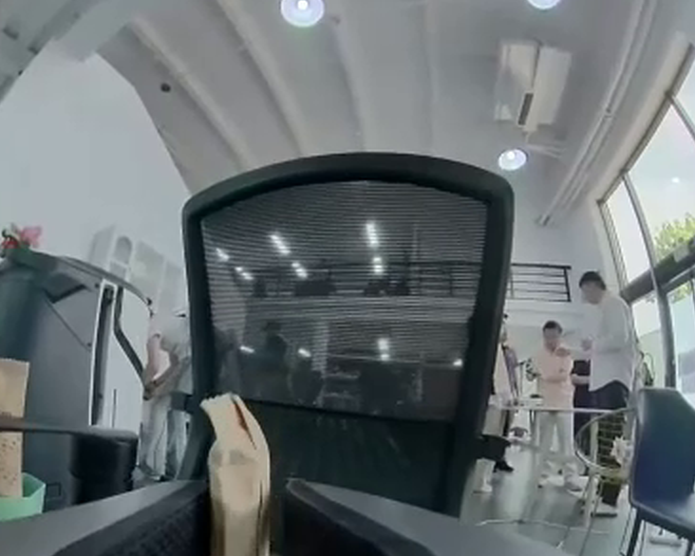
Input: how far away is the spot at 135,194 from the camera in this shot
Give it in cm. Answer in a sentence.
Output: The spot at 135,194 lies at roughly 229.7 cm from the camera.
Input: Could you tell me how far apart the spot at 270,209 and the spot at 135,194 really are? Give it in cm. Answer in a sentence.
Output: The spot at 270,209 and the spot at 135,194 are 277.3 cm apart.
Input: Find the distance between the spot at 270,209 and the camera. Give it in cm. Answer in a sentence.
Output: Relative to the camera, the spot at 270,209 sits at a depth of 39.5 cm.
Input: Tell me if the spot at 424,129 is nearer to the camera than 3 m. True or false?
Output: False
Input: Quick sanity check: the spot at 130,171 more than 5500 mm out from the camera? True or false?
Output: False
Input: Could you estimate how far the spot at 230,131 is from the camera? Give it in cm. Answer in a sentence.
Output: The spot at 230,131 lies at roughly 580.9 cm from the camera.
